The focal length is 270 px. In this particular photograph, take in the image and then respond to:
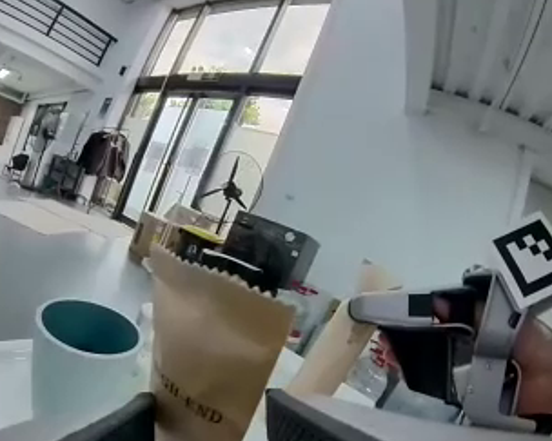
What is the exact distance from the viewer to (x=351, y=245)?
2.467 metres

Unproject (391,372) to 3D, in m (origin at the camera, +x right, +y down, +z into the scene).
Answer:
(0.803, 0.962, 1.641)

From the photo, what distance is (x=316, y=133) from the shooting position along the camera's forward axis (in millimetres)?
2789

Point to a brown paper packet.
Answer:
(209, 372)

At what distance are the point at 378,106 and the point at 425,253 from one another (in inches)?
55.64

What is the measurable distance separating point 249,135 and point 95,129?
2966 millimetres

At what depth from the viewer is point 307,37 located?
3411 millimetres

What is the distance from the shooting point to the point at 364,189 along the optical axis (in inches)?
99.75

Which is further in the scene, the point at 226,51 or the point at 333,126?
the point at 226,51

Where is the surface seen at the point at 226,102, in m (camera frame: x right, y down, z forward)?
(-0.627, -1.638, 3.656)

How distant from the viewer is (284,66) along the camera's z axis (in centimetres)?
344.8

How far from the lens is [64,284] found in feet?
4.047

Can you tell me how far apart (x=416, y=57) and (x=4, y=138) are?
8.144 m

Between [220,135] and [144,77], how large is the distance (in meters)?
2.320

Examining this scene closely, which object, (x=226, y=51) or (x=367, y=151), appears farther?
(x=226, y=51)

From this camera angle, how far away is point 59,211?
9.225ft

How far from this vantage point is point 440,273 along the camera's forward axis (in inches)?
85.96

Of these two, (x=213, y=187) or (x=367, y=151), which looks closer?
(x=367, y=151)
